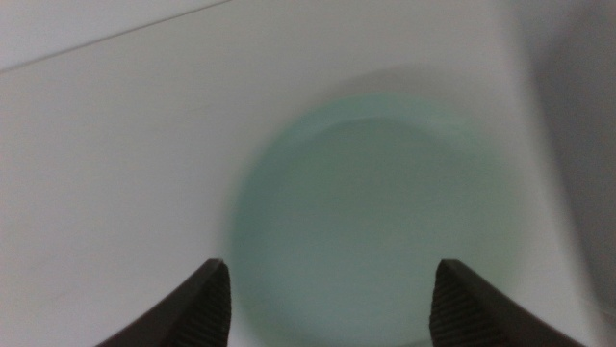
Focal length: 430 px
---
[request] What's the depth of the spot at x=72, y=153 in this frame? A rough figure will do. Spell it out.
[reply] Thirty-five centimetres
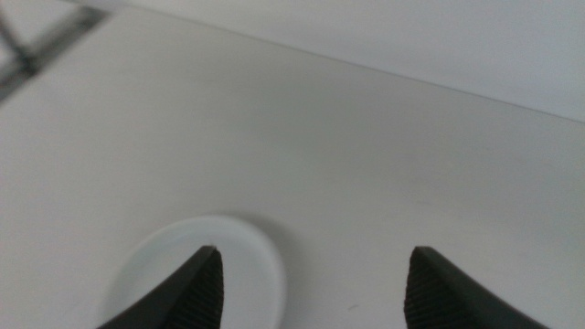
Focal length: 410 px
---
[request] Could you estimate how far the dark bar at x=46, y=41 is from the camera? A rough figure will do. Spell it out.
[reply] Eighty centimetres
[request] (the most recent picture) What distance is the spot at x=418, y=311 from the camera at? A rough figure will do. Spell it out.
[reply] Eleven centimetres
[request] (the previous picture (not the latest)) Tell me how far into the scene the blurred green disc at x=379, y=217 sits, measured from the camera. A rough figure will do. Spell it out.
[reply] Twenty-nine centimetres
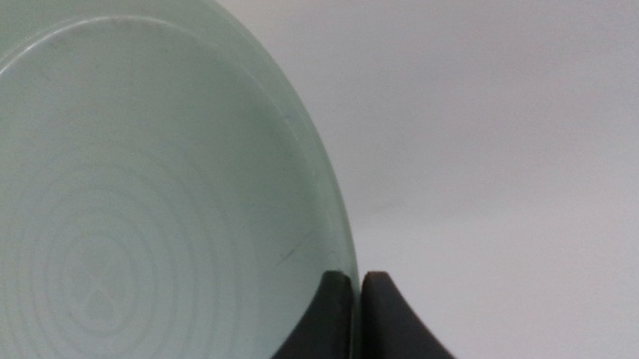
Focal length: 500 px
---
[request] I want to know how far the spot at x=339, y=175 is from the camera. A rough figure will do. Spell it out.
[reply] Twenty-eight centimetres
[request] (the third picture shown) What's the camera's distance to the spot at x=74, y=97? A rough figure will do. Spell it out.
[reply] Seventeen centimetres
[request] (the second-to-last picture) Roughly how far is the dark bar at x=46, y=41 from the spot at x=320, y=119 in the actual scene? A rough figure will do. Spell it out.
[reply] Fifty-eight centimetres
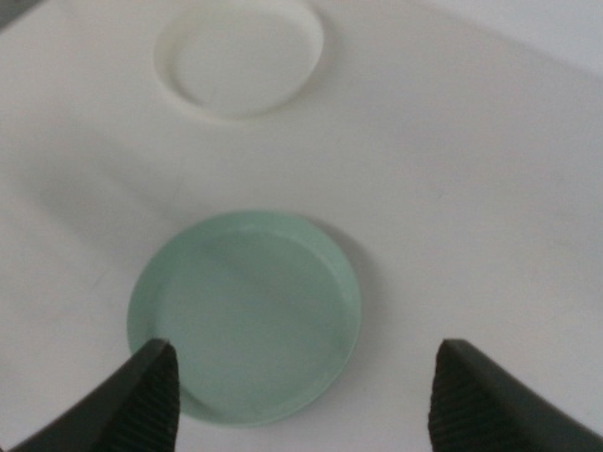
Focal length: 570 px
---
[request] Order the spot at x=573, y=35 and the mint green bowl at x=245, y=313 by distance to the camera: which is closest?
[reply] The mint green bowl at x=245, y=313
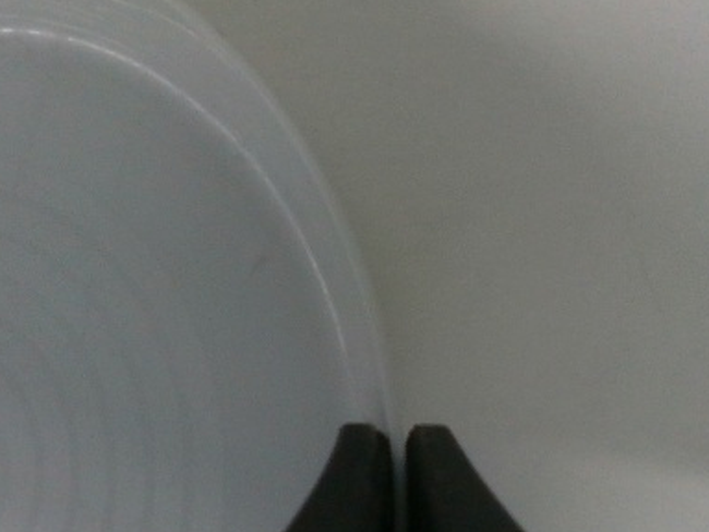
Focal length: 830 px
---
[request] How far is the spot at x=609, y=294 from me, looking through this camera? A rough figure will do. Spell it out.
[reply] Fourteen centimetres
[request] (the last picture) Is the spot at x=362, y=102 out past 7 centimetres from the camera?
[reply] Yep
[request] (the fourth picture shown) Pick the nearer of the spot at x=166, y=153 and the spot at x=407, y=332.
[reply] The spot at x=407, y=332
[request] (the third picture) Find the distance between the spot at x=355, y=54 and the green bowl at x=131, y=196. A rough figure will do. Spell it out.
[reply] Seventeen centimetres
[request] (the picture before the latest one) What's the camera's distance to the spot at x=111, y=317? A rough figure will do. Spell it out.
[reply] Forty-seven centimetres
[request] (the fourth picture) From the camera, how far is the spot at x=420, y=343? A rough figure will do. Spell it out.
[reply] Forty-four centimetres
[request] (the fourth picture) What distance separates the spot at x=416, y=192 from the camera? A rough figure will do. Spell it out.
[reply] Fifty-two centimetres
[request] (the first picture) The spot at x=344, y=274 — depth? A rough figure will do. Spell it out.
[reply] Twenty-nine centimetres
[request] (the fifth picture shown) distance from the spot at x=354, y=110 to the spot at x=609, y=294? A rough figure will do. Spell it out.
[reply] Five centimetres
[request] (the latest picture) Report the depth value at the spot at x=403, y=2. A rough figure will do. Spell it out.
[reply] Fifteen centimetres
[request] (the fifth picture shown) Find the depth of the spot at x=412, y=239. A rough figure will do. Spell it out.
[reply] Fifteen centimetres
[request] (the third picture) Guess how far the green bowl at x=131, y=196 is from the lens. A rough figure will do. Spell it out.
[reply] Sixteen centimetres
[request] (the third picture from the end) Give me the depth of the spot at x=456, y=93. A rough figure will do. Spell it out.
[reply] Twenty-seven centimetres
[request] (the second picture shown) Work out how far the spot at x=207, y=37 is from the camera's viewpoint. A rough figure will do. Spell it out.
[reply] Seventy-three centimetres
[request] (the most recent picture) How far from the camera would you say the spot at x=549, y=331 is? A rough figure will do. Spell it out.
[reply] Fourteen centimetres
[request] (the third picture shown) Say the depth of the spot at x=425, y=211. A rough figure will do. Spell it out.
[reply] Twenty-six centimetres
